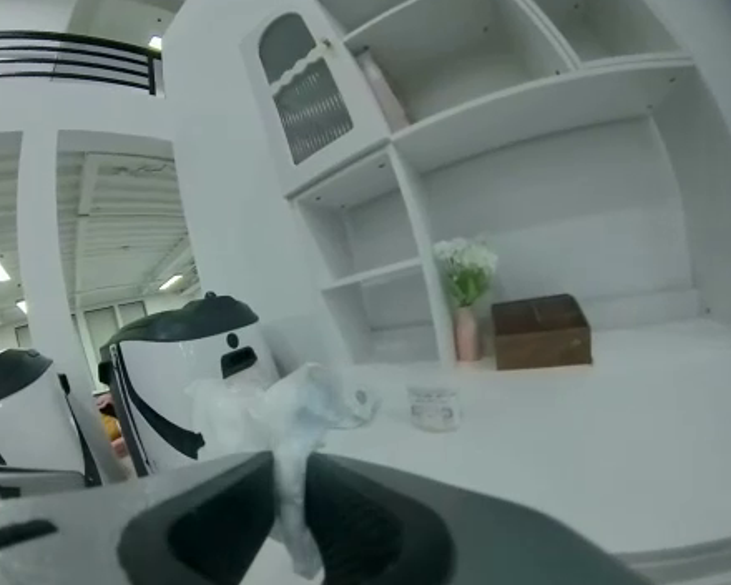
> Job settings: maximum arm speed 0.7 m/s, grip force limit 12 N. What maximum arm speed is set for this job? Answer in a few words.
0.7 m/s
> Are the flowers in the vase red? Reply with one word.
No
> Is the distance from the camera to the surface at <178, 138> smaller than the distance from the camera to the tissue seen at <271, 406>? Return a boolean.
false
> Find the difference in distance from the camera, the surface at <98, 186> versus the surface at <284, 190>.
0.745 metres
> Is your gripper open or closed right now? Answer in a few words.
Mostly closed, pinching something
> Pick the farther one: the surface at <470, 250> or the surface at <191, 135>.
the surface at <191, 135>
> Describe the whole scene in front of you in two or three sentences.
A white desk with built-in shelves and a small glass-paned cabinet door stands against a white wall, holding a pink vase of white flowers, a brown box and a small round container. Dark gripper fingers at the bottom hold a crumpled, whitish piece of soft material. To the left are two white appliances or machines with dark tops, with window openings and a black railing behind them.
